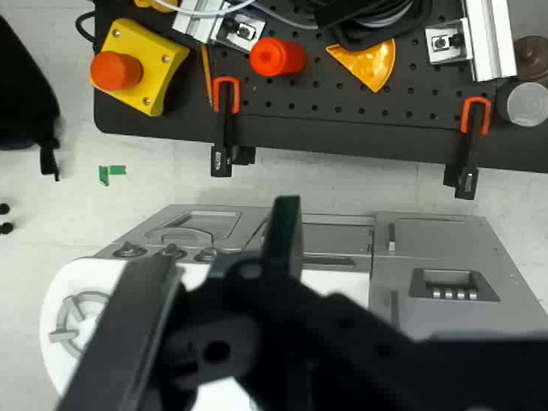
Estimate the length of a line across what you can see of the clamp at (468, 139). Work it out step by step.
True size ≈ 10.8 cm
Edge pixels: (456, 198), (477, 97)
Size in the image = √((477 - 456)² + (198 - 97)²) = 103 px
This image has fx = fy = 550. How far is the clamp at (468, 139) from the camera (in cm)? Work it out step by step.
Depth = focal length · true size / size in the image = 550 · 10.8 / 103 = 57.7 cm
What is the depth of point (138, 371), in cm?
8.5
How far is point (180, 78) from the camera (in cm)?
61.3
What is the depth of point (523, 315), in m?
0.783
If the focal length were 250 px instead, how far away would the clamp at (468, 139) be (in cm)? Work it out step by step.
Depth = focal length · true size / size in the image = 250 · 10.8 / 103 = 26.2 cm
